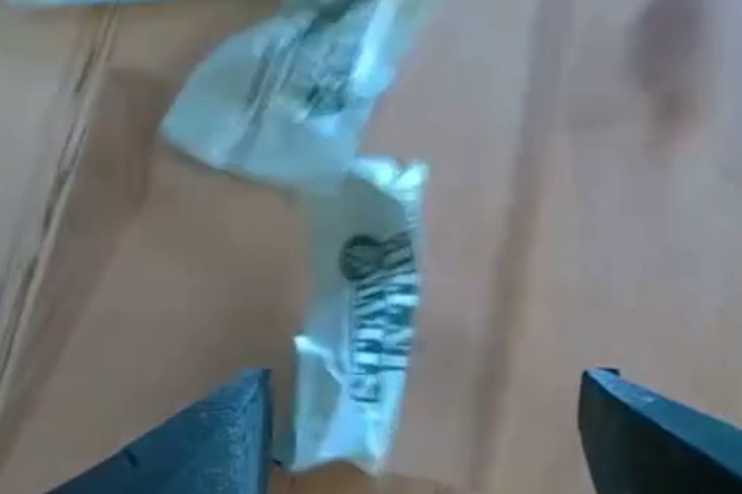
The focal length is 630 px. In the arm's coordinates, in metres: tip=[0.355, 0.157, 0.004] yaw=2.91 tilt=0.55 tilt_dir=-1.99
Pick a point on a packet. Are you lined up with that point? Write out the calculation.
Packet: at (362, 218)
Going straight down, the gripper lands at: (426, 393)
Error right in the image ≈ -0.013 m
Error up in the image ≈ 0.032 m
Image right, in the arm's axes = (cos(yaw), sin(yaw)) = (cos(2.91), sin(2.91)) = (-0.973, 0.230)
Image up, in the arm's axes = (-sin(yaw), cos(yaw)) = (-0.230, -0.973)
Move = error right · image right + error up · image up = -0.013 · (-0.973, 0.230) + 0.032 · (-0.230, -0.973) = (0.005, -0.034) m
Target = tip + move = (0.355, 0.157) + (0.005, -0.034) = (0.360, 0.123) m
Distance to move = √(0.005² + (-0.034)²) = 0.034 m
Lined up (within 0.02 m)? 0.034 ≥ 0.02, so no
